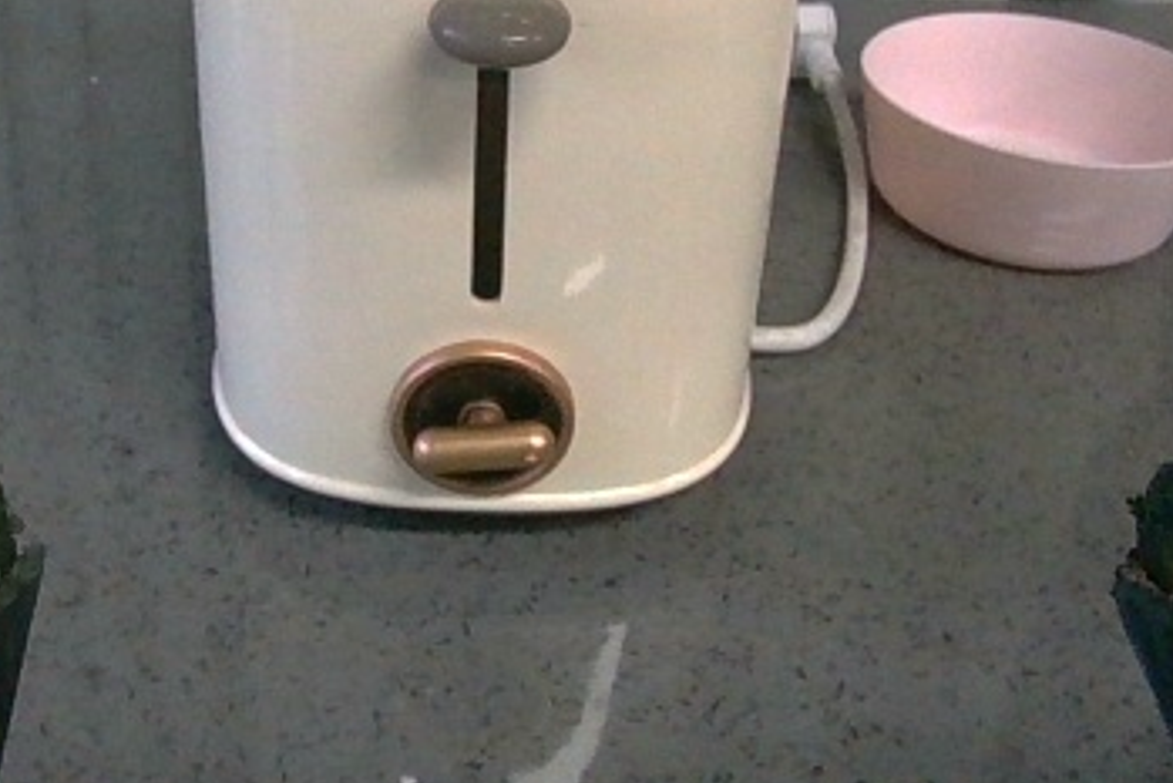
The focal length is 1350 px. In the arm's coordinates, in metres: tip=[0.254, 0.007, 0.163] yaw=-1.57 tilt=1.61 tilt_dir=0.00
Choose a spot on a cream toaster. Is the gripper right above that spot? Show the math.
Cream toaster: at (495, 8)
Where the gripper would land: below the image
Error right in the image ~ 0.002 m
Error up in the image ~ 0.127 m
Image right, in the arm's axes = (cos(yaw), sin(yaw)) = (cos(-1.57), sin(-1.57)) = (0.001, -1.000)
Image up, in the arm's axes = (-sin(yaw), cos(yaw)) = (1.000, 0.001)
Move = error right * image right + error up * image up = 0.002 * (0.001, -1.000) + 0.127 * (1.000, 0.001) = (0.127, -0.002) m
Target = tip + move = (0.254, 0.007) + (0.127, -0.002) = (0.381, 0.005) m
Distance to move = sqrt(0.127**2 + (-0.002)**2) = 0.127 m
Lined up (within 0.02 m)? 0.127 >= 0.02, so no
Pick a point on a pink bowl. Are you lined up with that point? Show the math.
Pink bowl: at (1087, 102)
Where the gripper would land: below the image
Error right in the image ~ 0.226 m
Error up in the image ~ 0.347 m
Image right, in the arm's axes = (cos(yaw), sin(yaw)) = (cos(-1.57), sin(-1.57)) = (0.001, -1.000)
Image up, in the arm's axes = (-sin(yaw), cos(yaw)) = (1.000, 0.001)
Move = error right * image right + error up * image up = 0.226 * (0.001, -1.000) + 0.347 * (1.000, 0.001) = (0.347, -0.226) m
Target = tip + move = (0.254, 0.007) + (0.347, -0.226) = (0.601, -0.219) m
Distance to move = sqrt(0.347**2 + (-0.226)**2) = 0.414 m
Lined up (within 0.02 m)? 0.414 >= 0.02, so no
